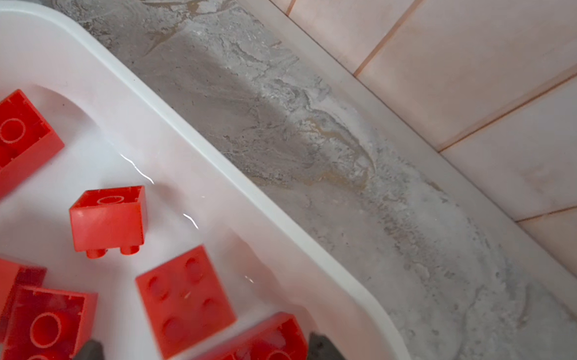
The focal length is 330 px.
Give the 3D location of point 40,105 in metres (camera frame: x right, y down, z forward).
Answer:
(-0.138, -0.039, 0.156)

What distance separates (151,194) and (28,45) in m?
0.090

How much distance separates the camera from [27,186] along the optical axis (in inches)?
5.94

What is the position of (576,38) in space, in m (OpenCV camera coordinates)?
(0.126, -0.061, 0.190)

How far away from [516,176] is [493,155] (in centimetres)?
1.8

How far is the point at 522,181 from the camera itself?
0.253 meters

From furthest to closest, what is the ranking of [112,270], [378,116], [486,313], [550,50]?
[378,116] → [486,313] → [550,50] → [112,270]

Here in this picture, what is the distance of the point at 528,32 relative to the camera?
0.198 metres

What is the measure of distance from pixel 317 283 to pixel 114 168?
0.117 m

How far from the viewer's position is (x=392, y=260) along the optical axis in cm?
21.2

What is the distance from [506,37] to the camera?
0.204m

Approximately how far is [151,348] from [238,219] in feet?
0.260

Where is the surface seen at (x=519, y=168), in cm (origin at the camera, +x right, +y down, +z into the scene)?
(13.5, -0.7, 24.9)

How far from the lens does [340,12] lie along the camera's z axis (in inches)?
9.60

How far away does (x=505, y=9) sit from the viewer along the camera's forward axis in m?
0.196

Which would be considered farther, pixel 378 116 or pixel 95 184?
pixel 378 116

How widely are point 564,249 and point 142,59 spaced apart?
0.293 meters

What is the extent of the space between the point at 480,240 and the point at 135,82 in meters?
0.214

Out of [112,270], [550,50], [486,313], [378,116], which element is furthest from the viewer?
[378,116]

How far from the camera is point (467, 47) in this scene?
0.711 ft

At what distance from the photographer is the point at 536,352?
224 millimetres

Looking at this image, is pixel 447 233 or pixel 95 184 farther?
pixel 447 233
